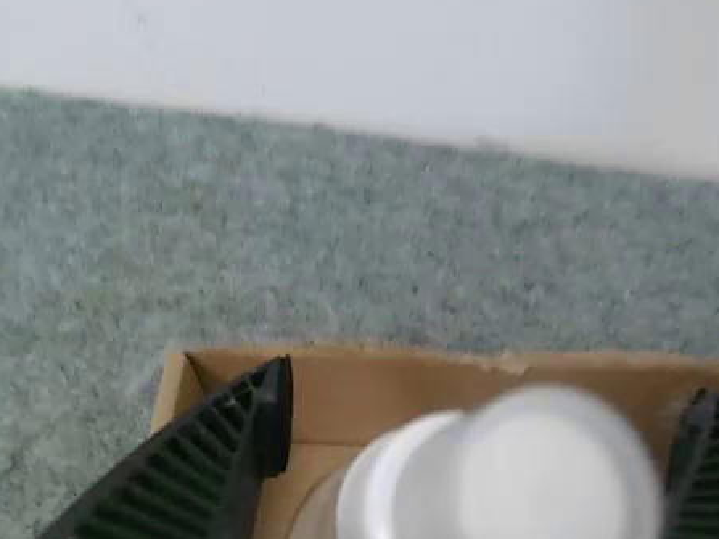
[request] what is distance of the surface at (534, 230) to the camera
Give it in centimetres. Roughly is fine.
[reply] Approximately 27 cm
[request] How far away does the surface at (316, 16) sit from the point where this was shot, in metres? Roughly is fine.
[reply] Approximately 0.26 m
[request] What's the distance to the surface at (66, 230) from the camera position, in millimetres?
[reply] Approximately 270 mm
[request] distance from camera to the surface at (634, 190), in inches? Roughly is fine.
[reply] Approximately 11 in
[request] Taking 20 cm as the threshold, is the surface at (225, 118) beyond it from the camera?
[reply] Yep
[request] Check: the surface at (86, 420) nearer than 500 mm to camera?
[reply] Yep
